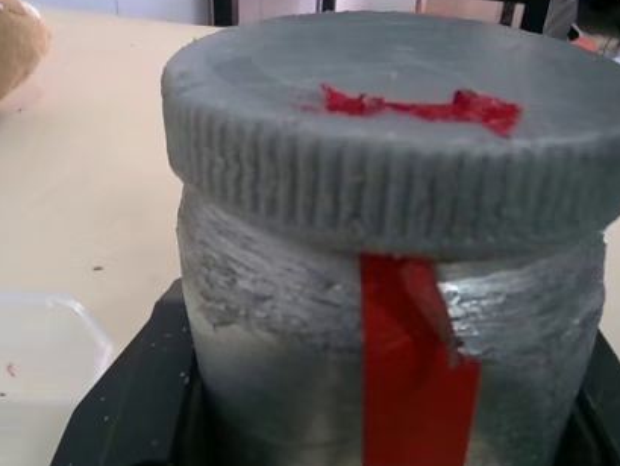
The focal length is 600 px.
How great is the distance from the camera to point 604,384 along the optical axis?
0.214 feet

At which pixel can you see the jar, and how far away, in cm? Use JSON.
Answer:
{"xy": [281, 337], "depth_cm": 5.7}

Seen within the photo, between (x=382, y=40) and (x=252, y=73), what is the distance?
2.2 cm

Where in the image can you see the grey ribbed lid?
(411,129)

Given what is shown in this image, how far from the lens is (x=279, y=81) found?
61mm

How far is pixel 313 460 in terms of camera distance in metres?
0.060

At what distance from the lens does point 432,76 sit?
6.4 centimetres

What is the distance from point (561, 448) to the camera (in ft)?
0.211

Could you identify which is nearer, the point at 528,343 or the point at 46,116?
the point at 528,343

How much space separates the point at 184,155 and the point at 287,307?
0.059 feet

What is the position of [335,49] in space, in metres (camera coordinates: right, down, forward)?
(0.003, -0.022, 0.071)

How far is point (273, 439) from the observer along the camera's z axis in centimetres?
6.1

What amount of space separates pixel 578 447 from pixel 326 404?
1.08 inches

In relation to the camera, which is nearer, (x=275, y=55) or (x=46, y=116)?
(x=275, y=55)

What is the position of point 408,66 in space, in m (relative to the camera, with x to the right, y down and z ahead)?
(0.011, -0.019, 0.067)

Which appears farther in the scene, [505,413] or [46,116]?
[46,116]

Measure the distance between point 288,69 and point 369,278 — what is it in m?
0.025

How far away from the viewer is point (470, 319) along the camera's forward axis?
0.179ft

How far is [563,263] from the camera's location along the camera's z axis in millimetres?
57
